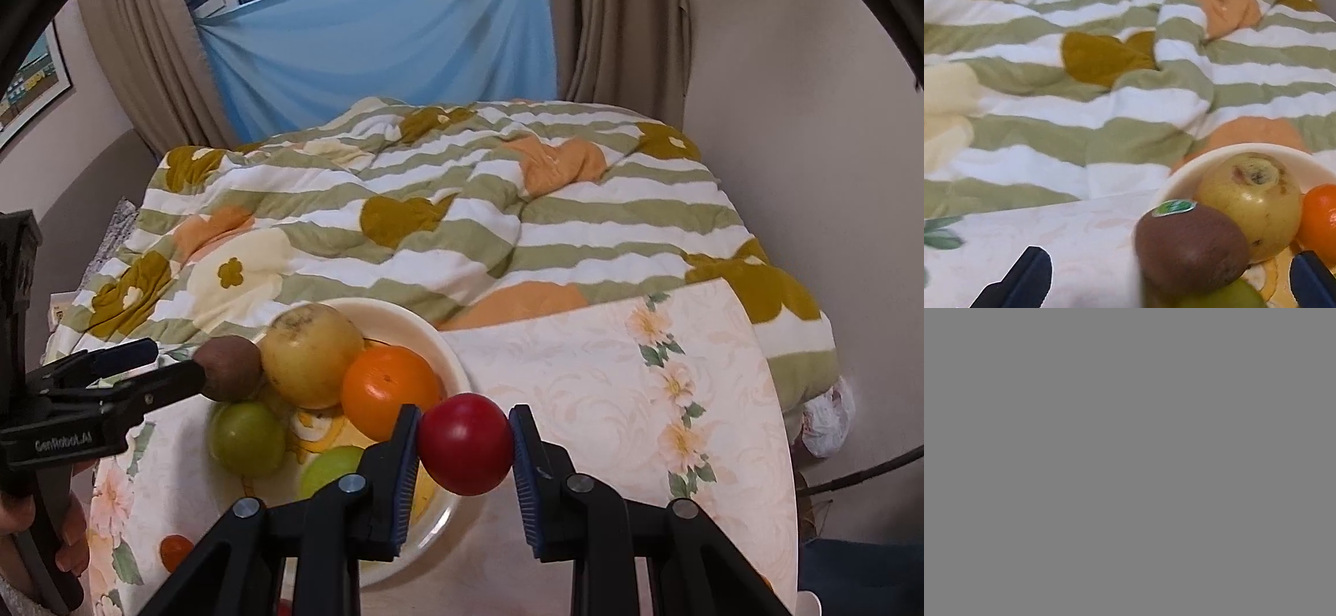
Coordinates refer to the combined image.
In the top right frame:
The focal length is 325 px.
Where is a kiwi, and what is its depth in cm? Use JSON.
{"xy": [1190, 252], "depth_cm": 13.4}
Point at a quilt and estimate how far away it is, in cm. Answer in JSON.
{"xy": [1017, 78], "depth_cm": 49.2}
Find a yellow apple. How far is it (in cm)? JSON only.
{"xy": [1253, 199], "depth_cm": 17.4}
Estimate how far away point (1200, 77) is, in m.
0.520
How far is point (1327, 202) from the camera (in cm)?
19.8
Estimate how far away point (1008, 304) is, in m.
0.076
